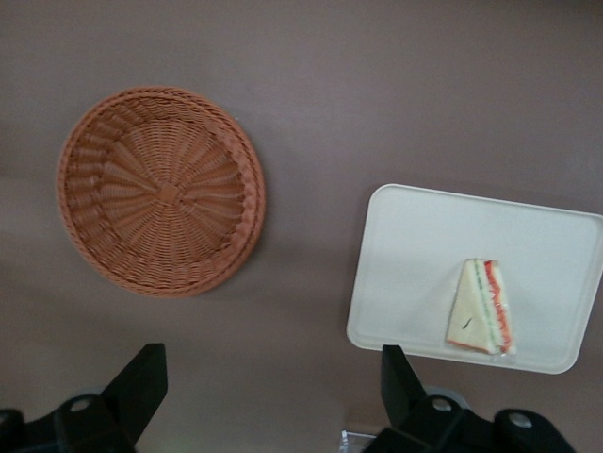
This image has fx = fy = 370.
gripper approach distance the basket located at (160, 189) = 39.3 cm
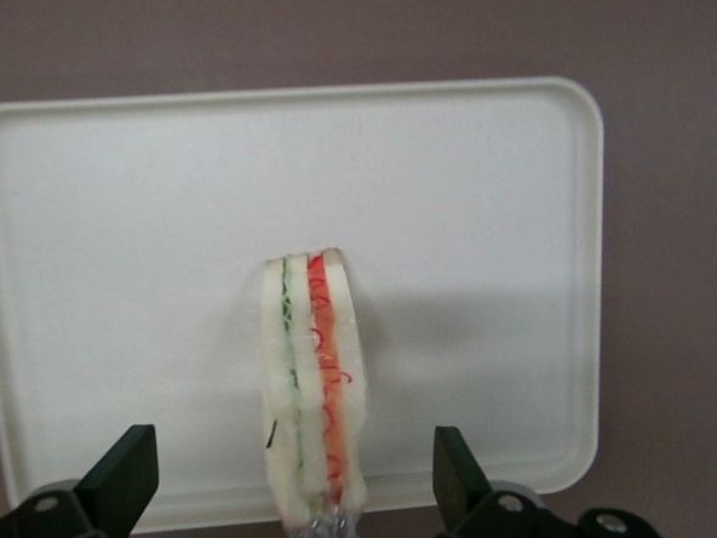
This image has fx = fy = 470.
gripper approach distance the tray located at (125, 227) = 13.0 cm
